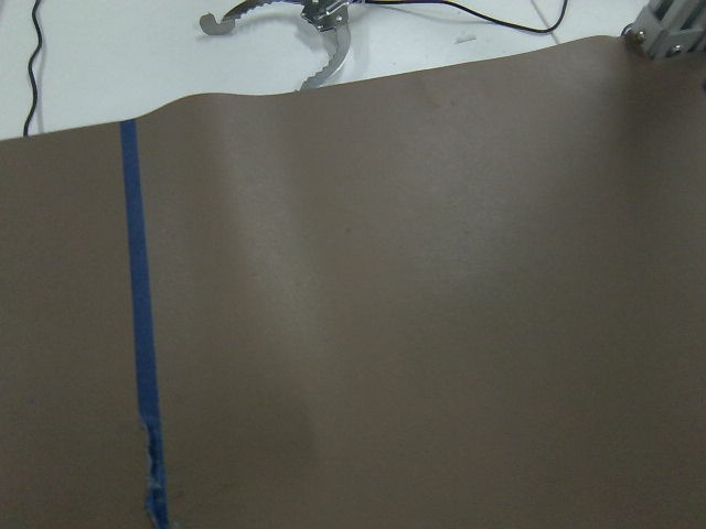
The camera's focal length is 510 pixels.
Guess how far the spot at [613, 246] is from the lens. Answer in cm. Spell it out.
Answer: Thirty-one centimetres.
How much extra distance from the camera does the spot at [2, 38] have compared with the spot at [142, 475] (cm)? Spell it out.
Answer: Twenty-seven centimetres.
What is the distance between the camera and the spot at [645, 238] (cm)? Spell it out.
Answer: Thirty-one centimetres.
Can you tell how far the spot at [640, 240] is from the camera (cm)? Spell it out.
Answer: Thirty-one centimetres.
